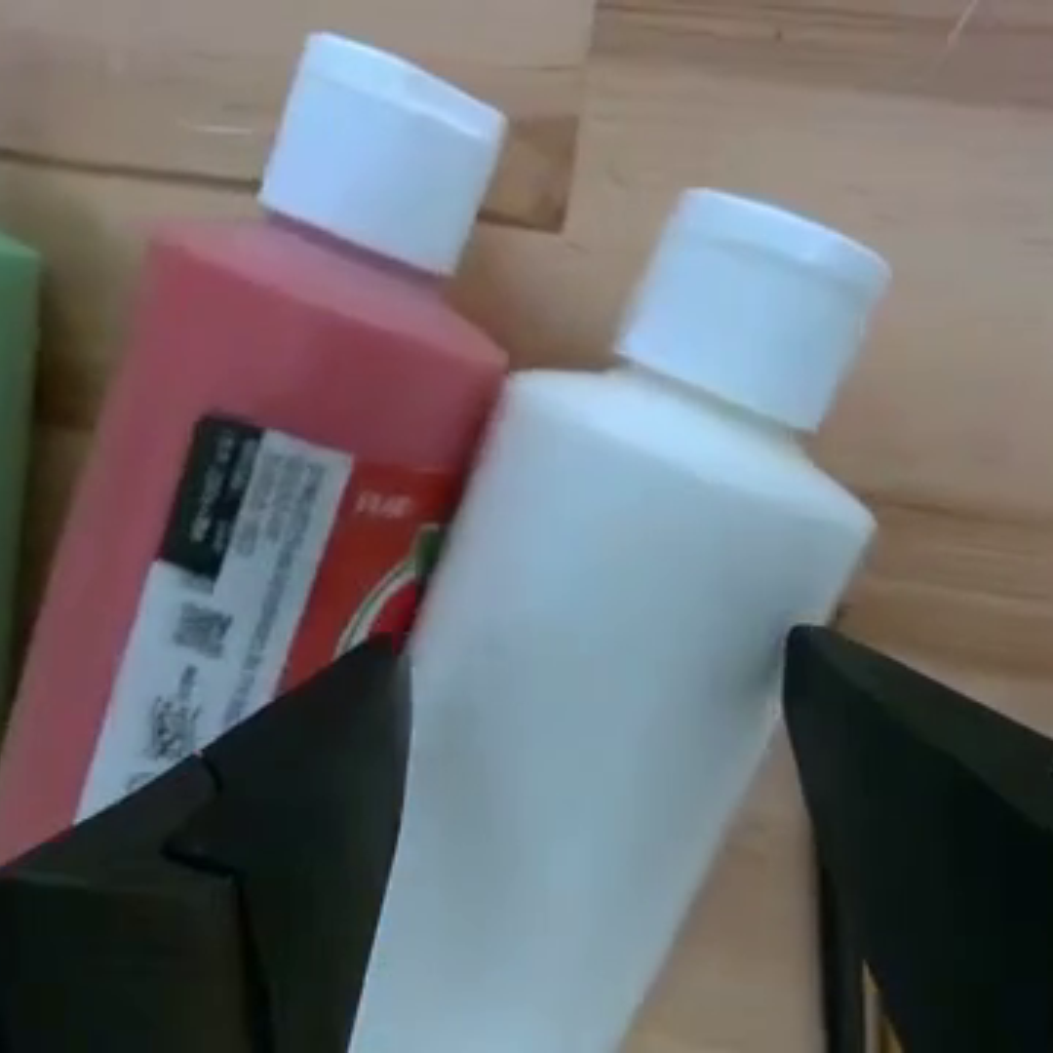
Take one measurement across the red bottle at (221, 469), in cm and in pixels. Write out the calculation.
Physical size ≈ 4.4 cm
Edges: (100, 432), (436, 535)
Size in the image = sqrt((436 - 100)^2 + (535 - 432)^2) = 351 px
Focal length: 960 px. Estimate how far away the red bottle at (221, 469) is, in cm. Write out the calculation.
Distance from the camera = focal length * physical size / size in the image = 960 * 4.4 / 351 = 12.0 cm
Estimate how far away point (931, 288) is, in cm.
13.9
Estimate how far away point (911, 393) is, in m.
0.142
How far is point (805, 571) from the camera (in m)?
0.110
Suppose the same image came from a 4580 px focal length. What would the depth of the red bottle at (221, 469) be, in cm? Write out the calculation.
Distance from the camera = focal length * physical size / size in the image = 4580 * 4.4 / 351 = 57.4 cm
